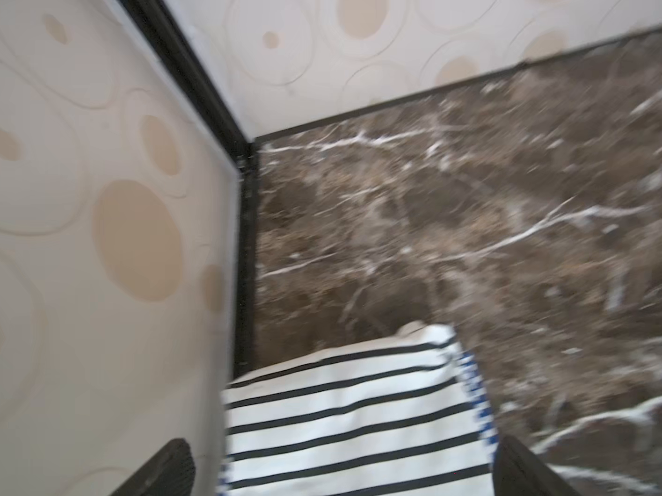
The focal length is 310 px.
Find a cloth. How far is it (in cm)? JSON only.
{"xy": [361, 434], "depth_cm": 23.5}
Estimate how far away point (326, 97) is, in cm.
43.6
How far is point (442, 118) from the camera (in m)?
0.390
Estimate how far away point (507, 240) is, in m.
0.313
